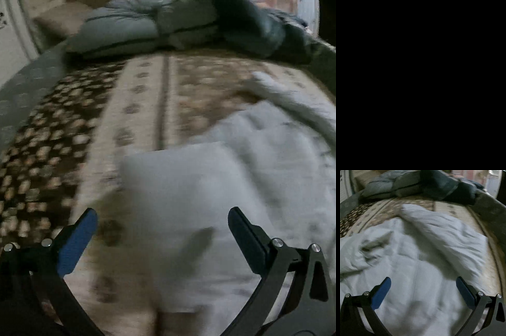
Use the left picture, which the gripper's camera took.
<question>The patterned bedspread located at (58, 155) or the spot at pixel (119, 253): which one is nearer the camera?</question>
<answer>The spot at pixel (119, 253)</answer>
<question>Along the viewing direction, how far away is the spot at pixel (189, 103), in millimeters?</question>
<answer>406 millimeters</answer>
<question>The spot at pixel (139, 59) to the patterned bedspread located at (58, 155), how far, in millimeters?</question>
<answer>566 millimeters</answer>
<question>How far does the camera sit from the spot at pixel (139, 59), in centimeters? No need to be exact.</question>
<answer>62 centimeters</answer>
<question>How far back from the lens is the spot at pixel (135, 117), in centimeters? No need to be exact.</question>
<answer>40 centimeters</answer>
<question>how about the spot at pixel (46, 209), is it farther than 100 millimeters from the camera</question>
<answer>Yep</answer>
